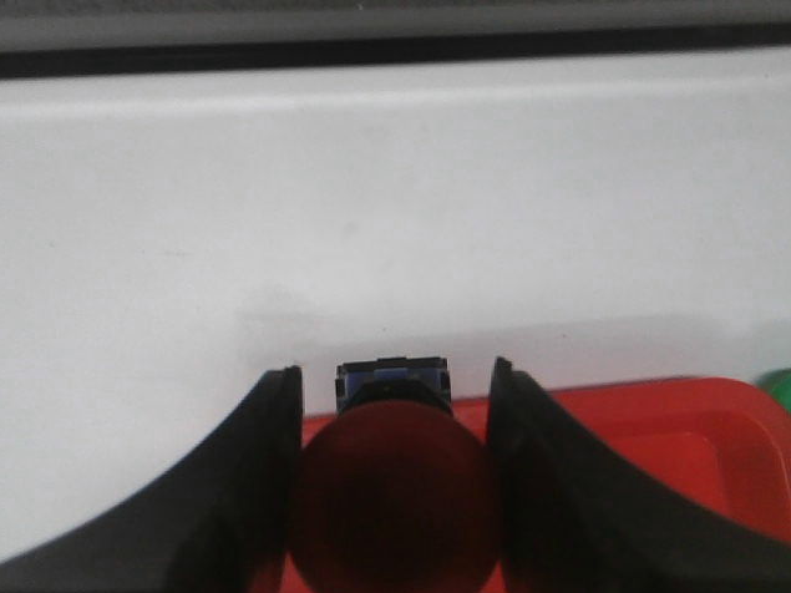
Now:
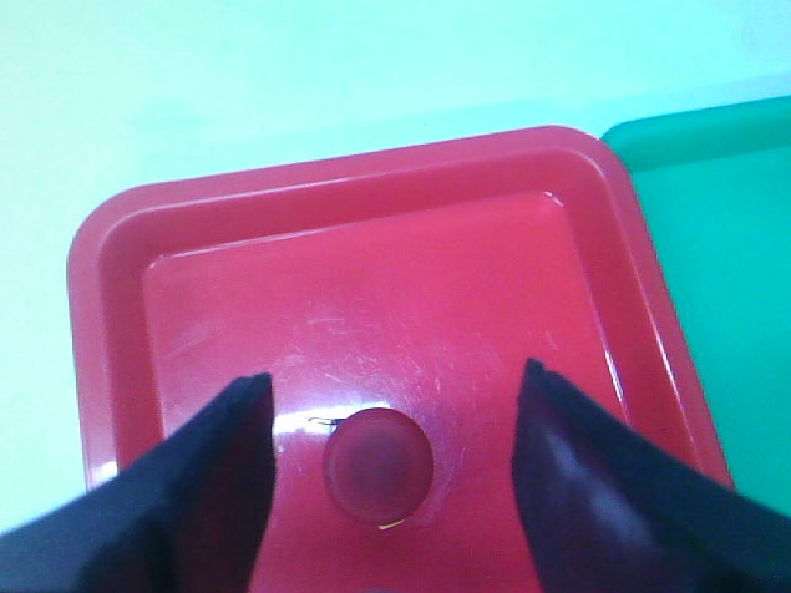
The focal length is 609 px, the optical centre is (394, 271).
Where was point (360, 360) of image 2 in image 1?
out of view
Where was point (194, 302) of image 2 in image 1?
hidden
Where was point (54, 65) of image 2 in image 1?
[167, 243]
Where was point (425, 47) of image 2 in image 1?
[570, 241]
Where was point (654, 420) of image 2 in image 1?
out of view
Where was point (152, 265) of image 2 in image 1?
hidden
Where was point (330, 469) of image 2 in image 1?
out of view
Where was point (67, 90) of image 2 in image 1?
[181, 274]
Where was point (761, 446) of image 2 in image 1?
out of view
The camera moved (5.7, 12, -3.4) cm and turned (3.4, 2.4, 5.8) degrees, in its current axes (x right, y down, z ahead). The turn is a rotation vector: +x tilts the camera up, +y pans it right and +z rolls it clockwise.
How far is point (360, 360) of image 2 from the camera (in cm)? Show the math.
Same point in image 1: out of view, so can't triangulate
Depth by eye ≈ 29.0 cm
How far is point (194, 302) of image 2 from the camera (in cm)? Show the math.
Same point in image 1: hidden, so can't triangulate
Depth by eye ≈ 28.9 cm
